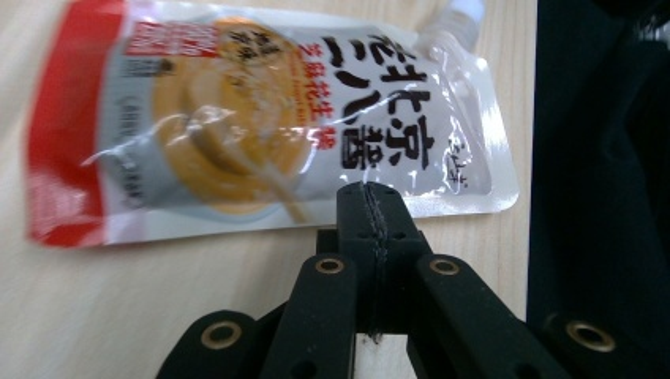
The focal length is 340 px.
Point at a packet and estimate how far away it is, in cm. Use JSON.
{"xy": [220, 109], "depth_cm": 10.8}
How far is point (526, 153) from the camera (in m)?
0.150
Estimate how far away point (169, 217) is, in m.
0.106
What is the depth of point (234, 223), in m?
0.112
